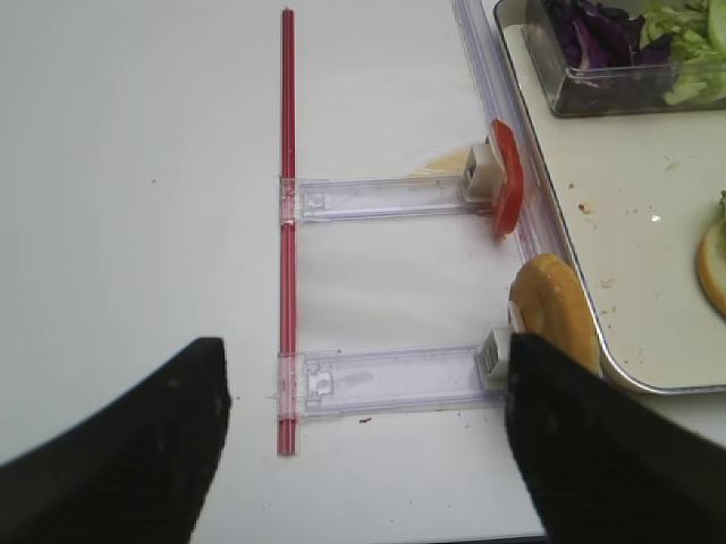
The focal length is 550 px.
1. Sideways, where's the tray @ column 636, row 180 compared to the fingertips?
203 millimeters to the right.
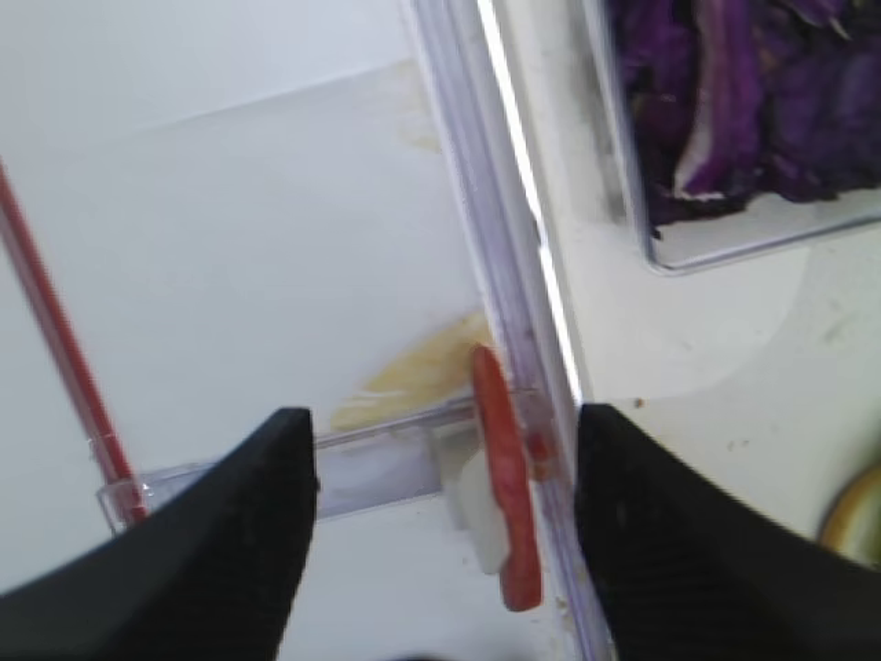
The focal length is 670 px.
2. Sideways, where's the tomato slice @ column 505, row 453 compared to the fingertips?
21 millimeters to the right.
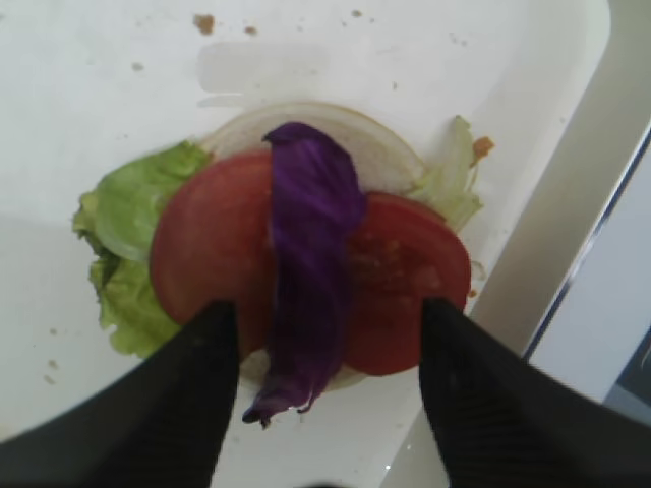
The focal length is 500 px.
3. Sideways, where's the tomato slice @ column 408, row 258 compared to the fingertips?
22 millimeters to the right.
